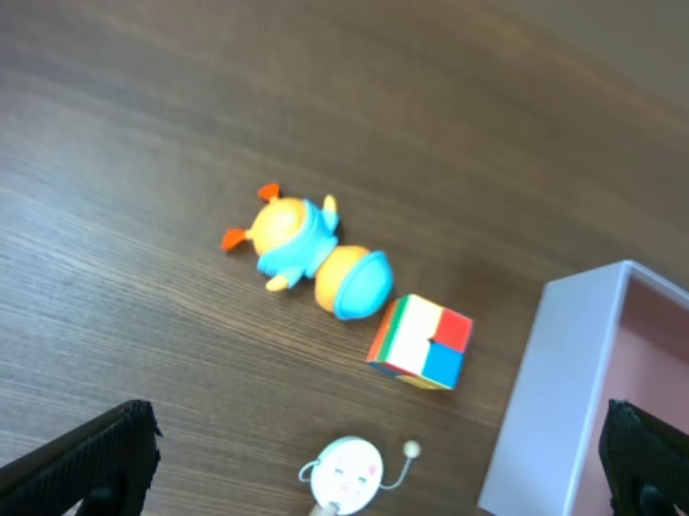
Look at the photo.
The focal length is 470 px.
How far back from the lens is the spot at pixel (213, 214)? Approximately 34.7cm.
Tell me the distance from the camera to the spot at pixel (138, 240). Approximately 33.1cm.
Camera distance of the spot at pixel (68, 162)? Approximately 33.3cm.
